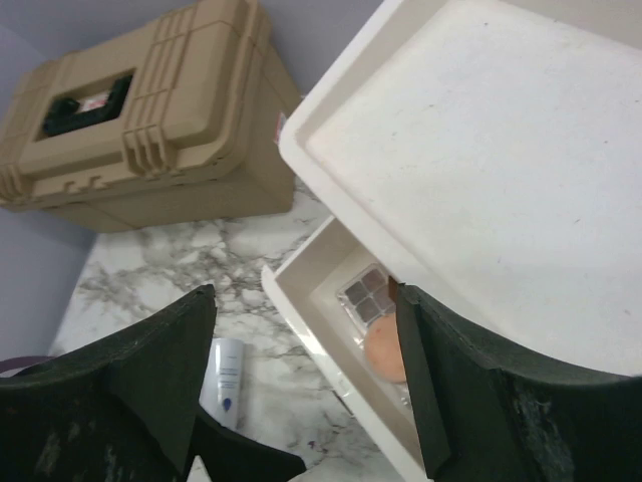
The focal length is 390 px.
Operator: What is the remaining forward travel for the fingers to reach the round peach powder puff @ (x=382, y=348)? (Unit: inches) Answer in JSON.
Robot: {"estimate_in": 2.7}
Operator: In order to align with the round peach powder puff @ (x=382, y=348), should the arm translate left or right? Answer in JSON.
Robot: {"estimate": "right"}
